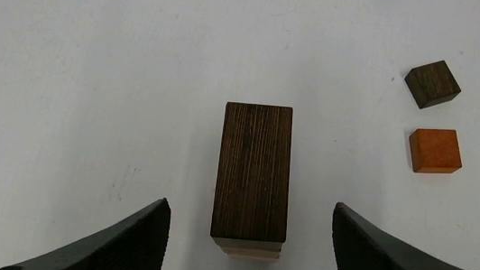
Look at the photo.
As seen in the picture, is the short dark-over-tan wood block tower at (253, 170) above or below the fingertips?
The short dark-over-tan wood block tower at (253, 170) appears above the fingertips in the picture.
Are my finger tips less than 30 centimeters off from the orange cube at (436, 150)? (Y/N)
Y
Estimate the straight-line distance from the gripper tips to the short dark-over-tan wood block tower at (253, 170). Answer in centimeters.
1.7 centimeters, roughly.
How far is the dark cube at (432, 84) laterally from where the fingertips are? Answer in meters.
0.134 meters right, approximately.
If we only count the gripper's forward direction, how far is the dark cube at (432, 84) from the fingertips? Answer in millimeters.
About 141 millimeters along the axis.
